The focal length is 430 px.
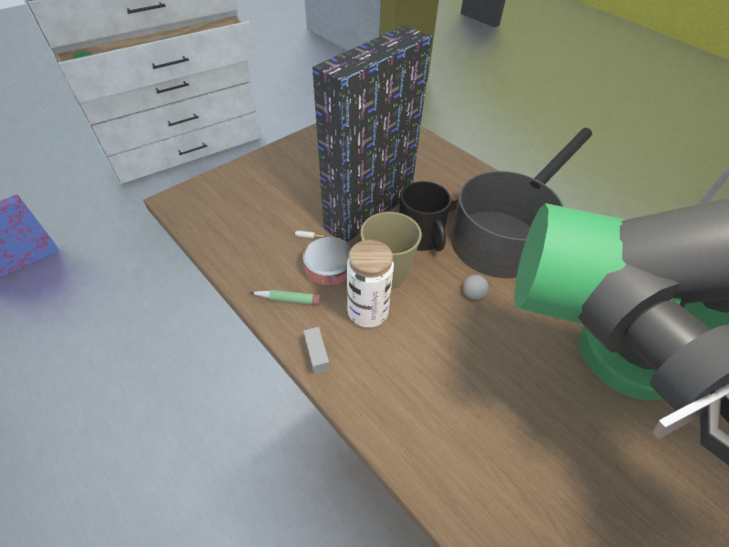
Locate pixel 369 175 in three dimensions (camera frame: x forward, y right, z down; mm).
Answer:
(712, 8, -161)

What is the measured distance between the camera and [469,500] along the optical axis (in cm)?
51.3

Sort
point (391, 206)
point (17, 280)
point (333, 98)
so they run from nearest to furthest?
point (333, 98) < point (391, 206) < point (17, 280)

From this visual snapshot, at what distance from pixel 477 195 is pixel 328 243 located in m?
0.29

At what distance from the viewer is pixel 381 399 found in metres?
0.59

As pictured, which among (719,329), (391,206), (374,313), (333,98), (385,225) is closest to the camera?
(719,329)

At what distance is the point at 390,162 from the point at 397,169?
3.4 centimetres

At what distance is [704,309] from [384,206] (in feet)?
1.64

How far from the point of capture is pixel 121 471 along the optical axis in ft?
4.10

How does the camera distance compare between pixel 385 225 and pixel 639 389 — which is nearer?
pixel 639 389

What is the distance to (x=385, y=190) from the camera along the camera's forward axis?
0.78m

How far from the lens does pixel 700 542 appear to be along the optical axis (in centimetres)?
49.0

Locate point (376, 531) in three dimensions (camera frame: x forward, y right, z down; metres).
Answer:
(1.167, 0.033, 0.693)

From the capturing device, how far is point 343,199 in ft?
2.28

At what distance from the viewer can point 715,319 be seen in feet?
1.55

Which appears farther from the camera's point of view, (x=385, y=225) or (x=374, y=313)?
(x=385, y=225)

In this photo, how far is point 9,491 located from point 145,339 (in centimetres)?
53.9

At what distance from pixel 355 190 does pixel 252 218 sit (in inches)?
8.85

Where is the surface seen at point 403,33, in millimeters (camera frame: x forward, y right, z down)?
(641, 57, -355)

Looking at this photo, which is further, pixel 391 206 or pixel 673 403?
pixel 391 206

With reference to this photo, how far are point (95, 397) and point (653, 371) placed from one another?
151.3 centimetres

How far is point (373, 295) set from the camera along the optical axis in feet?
1.96

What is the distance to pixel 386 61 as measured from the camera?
1.937ft
